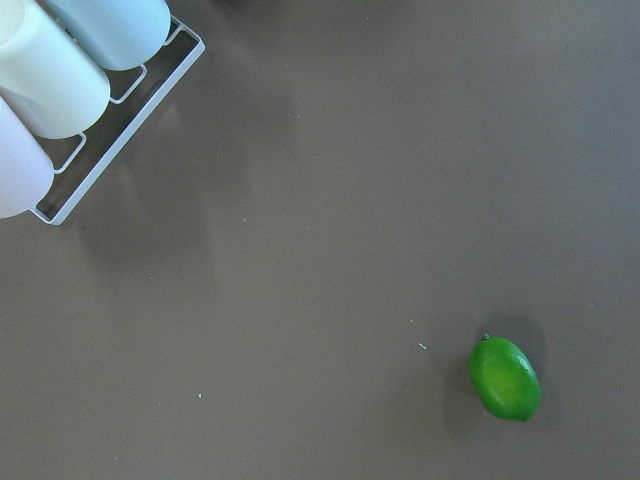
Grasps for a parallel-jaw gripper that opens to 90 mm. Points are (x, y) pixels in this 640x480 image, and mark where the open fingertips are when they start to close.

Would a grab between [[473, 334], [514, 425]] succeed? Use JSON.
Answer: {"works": true}

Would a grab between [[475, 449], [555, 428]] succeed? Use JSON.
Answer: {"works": false, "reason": "misses"}

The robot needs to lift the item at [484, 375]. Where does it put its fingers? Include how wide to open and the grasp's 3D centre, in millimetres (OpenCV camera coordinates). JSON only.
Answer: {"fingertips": [[458, 386], [538, 367]], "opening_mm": 71, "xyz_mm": [155, 117, 406]}

